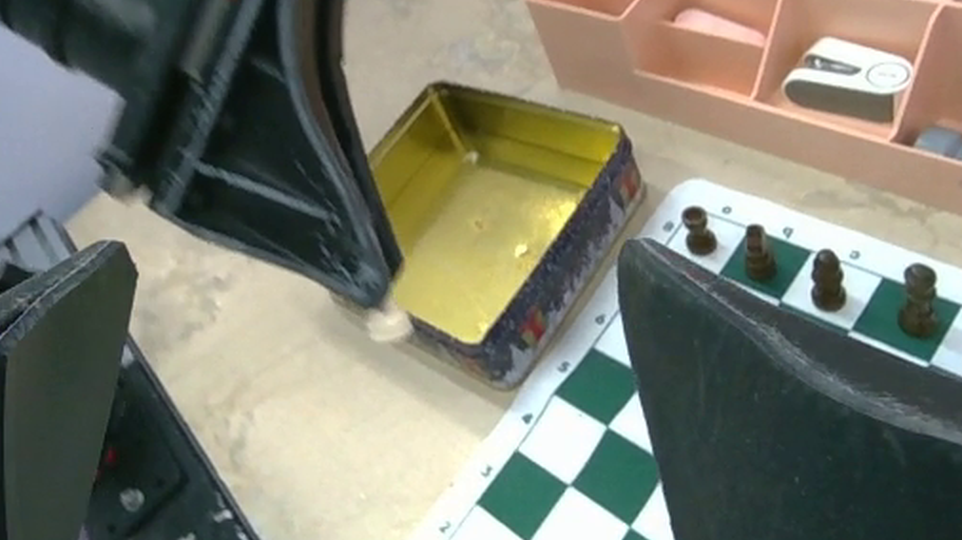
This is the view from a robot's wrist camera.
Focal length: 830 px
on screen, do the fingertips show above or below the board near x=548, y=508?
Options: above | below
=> above
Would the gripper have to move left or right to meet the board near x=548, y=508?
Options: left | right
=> right
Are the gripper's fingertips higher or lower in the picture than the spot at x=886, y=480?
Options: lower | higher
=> higher
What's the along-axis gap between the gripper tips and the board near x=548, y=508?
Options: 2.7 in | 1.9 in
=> 1.9 in
